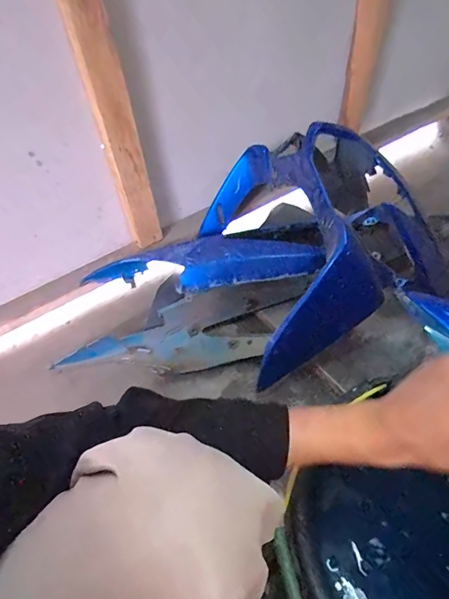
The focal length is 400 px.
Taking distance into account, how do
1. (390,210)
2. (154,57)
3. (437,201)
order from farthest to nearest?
(437,201) > (154,57) > (390,210)

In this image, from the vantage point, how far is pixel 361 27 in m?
0.95

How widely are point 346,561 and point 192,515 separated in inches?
15.24

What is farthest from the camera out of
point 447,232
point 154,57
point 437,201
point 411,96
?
point 411,96

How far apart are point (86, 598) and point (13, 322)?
70.9 cm

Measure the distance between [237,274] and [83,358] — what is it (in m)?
0.37

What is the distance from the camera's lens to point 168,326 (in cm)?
85.3

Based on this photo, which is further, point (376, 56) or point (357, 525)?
point (376, 56)

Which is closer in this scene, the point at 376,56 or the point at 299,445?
the point at 299,445

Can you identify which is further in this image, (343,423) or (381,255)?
(381,255)

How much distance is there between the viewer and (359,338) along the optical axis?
0.80 metres

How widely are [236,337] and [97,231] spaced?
45.4cm

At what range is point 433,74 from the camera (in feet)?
4.30

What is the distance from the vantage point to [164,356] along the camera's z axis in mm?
868

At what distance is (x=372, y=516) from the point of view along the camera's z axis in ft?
1.71

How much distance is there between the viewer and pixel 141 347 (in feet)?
2.81

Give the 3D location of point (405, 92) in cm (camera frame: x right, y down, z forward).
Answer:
(59.8, -68.3, 131.8)

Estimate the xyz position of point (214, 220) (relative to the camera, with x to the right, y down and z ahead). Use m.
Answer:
(-0.021, -0.179, 0.899)

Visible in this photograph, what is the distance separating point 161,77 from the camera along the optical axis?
3.058ft

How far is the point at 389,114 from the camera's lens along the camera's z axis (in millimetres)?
1356

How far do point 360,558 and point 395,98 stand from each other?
1.35 metres

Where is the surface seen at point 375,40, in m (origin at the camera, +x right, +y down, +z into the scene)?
(0.373, -0.638, 0.983)

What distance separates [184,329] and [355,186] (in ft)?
1.64
